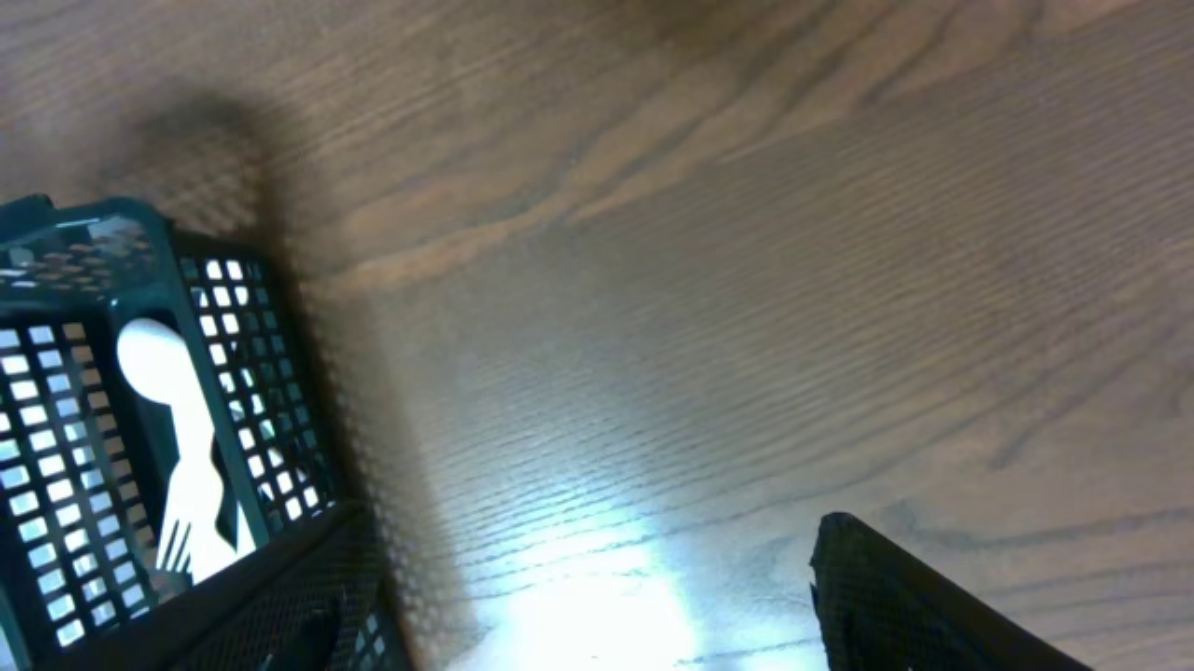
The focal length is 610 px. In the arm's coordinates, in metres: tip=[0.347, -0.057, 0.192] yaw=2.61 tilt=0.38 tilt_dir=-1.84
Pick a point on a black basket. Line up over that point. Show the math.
Black basket: at (101, 267)
Going straight down, the gripper lands at: (637, 377)
Offset right in the picture ~ -0.245 m
Offset up in the picture ~ 0.052 m
Picture right, in the arm's axes = (cos(yaw), sin(yaw)) = (cos(2.61), sin(2.61)) = (-0.862, 0.507)
Picture up, in the arm's axes = (-sin(yaw), cos(yaw)) = (-0.507, -0.862)
Move = offset right * picture right + offset up * picture up = -0.245 * (-0.862, 0.507) + 0.052 * (-0.507, -0.862) = (0.185, -0.169) m
New position = tip + move = (0.347, -0.057) + (0.185, -0.169) = (0.532, -0.226) m
Distance to move = sqrt(0.185**2 + (-0.169)**2) = 0.251 m
Lined up before the move (within 0.02 m)? 0.251 >= 0.02, so no
